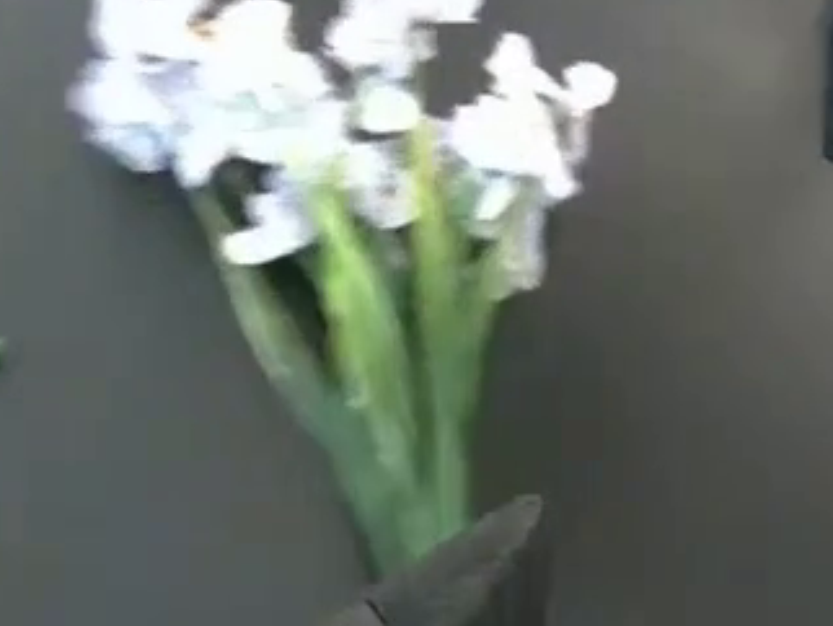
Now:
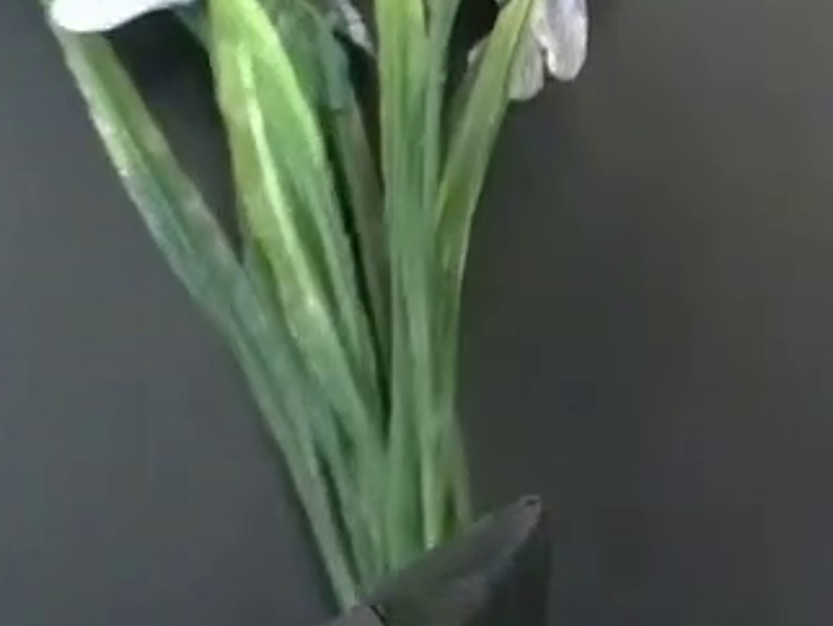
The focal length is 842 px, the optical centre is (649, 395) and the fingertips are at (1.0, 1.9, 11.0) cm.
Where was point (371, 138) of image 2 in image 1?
[416, 329]
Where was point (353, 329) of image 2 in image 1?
[405, 444]
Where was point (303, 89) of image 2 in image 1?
[377, 297]
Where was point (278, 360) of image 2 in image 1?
[359, 462]
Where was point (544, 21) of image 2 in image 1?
[515, 255]
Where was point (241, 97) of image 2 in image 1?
[335, 307]
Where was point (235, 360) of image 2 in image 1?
[329, 464]
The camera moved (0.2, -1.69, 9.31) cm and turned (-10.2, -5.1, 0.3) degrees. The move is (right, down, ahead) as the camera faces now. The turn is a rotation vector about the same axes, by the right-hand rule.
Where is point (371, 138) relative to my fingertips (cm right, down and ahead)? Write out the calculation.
Same point in image 1: (416, 329)
Lens distortion: small
With the camera's turn undone = (416, 329) rotated by (10.2, 5.1, -0.3) degrees = (489, 178)
Disparity in x = 489 − 371 = 118 px
Pixels from centre = 489 − 649 = -160 px
Depth = (focal length × move right − pixels from centre × move ahead) ÷ disparity = (842 × 0.2 − (-160) × 9.31) ÷ 118 = (168.4 − (-1489.6)) ÷ 118 = 1658 ÷ 118 = 14.1 cm
Right of the camera = (x − centre x) × depth ÷ focal length = (371 − 649) × 14.1 ÷ 842 = -4.7 cm
Down from the camera = (y − centre y) × depth ÷ focal length = (138 − 395) × 14.1 ÷ 842 = -4.3 cm
Offset = (right, down, depth) − fingertips = (-4.7, -4.3, 14.1) − (1.0, 1.9, 11.0) = (-5.7, -6.2, 3.1) cm
Between the fingers? no
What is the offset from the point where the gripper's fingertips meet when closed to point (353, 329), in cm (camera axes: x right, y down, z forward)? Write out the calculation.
Same point in image 1: (405, 444)
Lens distortion: small
With the camera's turn undone = (405, 444) rotated by (10.2, 5.1, -0.3) degrees = (483, 295)
Disparity in x = 483 − 353 = 130 px
Pixels from centre = 483 − 649 = -166 px
Depth = (focal length × move right − pixels from centre × move ahead) ÷ disparity = (842 × 0.2 − (-166) × 9.31) ÷ 130 = (168.4 − (-1545.46)) ÷ 130 = 1713.86 ÷ 130 = 13.2 cm
Right of the camera = (x − centre x) × depth ÷ focal length = (353 − 649) × 13.2 ÷ 842 = -4.6 cm
Down from the camera = (y − centre y) × depth ÷ focal length = (329 − 395) × 13.2 ÷ 842 = -1.0 cm
Offset = (right, down, depth) − fingertips = (-4.6, -1.0, 13.2) − (1.0, 1.9, 11.0) = (-5.6, -2.9, 2.2) cm
Between the fingers? no
